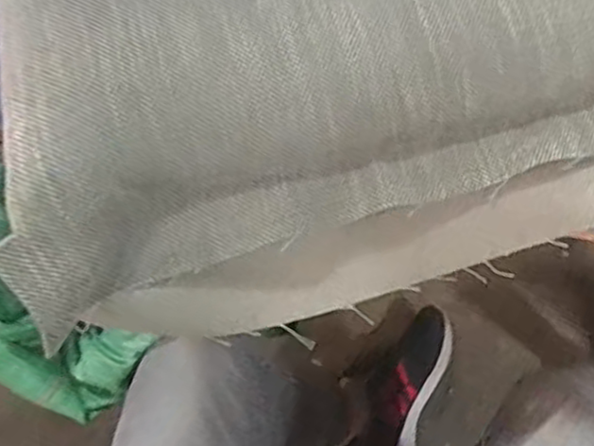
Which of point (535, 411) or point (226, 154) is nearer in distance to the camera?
point (226, 154)

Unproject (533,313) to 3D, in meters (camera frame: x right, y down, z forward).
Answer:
(0.387, 0.146, 1.100)

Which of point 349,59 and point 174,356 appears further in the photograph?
point 174,356

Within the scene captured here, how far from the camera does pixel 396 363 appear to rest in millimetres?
1033

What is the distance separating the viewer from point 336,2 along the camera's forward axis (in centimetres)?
35.9

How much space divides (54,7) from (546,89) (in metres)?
0.259

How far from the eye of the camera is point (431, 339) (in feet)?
3.434

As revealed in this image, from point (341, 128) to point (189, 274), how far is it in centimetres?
10.7

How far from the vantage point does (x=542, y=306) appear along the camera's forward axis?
1.091m

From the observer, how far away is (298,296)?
1.257ft

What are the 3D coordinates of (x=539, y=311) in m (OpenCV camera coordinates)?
(0.396, 0.142, 1.094)

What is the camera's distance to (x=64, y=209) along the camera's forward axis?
32.7cm

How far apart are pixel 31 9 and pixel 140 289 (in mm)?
151

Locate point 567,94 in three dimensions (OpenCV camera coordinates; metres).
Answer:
(0.150, -0.072, 0.364)

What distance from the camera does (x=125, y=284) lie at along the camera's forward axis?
14.17 inches

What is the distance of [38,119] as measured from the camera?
1.101 feet

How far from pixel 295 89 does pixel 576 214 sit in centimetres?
16.9

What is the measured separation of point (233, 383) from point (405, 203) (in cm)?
29.5

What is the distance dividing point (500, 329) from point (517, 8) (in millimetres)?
832

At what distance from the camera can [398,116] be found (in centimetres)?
35.1
